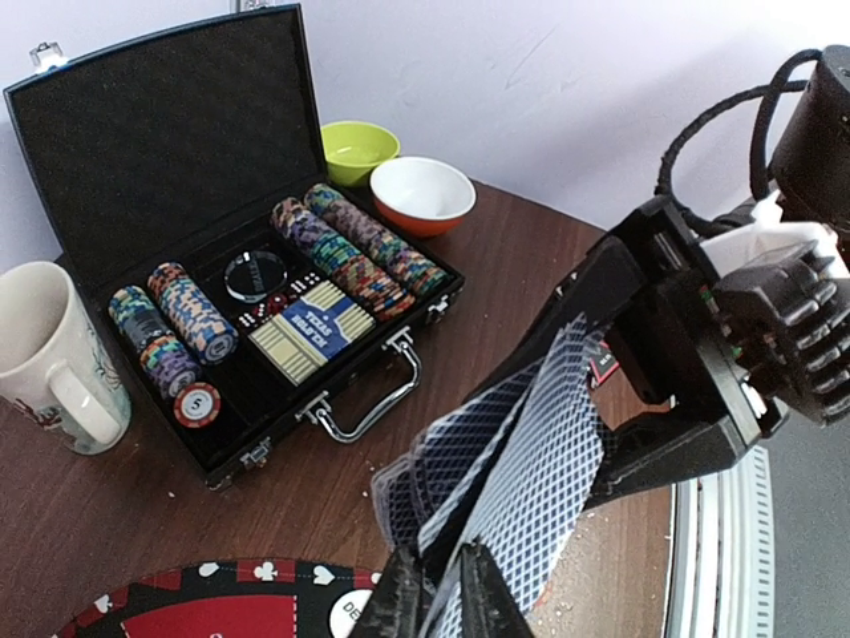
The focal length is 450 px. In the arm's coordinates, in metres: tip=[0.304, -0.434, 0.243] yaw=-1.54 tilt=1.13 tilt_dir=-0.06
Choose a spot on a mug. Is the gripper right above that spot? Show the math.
Mug: at (60, 379)
Where the gripper would land: (382, 613)
Offset right in the image ~ -0.205 m
Offset up in the image ~ 0.080 m
Image right, in the arm's axes = (cos(yaw), sin(yaw)) = (cos(-1.54), sin(-1.54)) = (0.031, -1.000)
Image up, in the arm's axes = (-sin(yaw), cos(yaw)) = (1.000, 0.031)
Move = offset right * image right + offset up * image up = -0.205 * (0.031, -1.000) + 0.080 * (1.000, 0.031) = (0.074, 0.207) m
Target = tip + move = (0.304, -0.434) + (0.074, 0.207) = (0.378, -0.227) m
Length of the move = sqrt(0.074**2 + 0.207**2) = 0.220 m
Lined up (within 0.02 m)? 0.220 >= 0.02, so no
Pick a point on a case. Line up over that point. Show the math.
Case: at (164, 142)
Where the gripper would land: (382, 613)
Offset right in the image ~ -0.240 m
Offset up in the image ~ 0.319 m
Image right, in the arm's axes = (cos(yaw), sin(yaw)) = (cos(-1.54), sin(-1.54)) = (0.031, -1.000)
Image up, in the arm's axes = (-sin(yaw), cos(yaw)) = (1.000, 0.031)
Move = offset right * image right + offset up * image up = -0.240 * (0.031, -1.000) + 0.319 * (1.000, 0.031) = (0.312, 0.250) m
Target = tip + move = (0.304, -0.434) + (0.312, 0.250) = (0.616, -0.184) m
Length of the move = sqrt(0.312**2 + 0.250**2) = 0.400 m
Lined up already (within 0.02 m)? 0.400 >= 0.02, so no
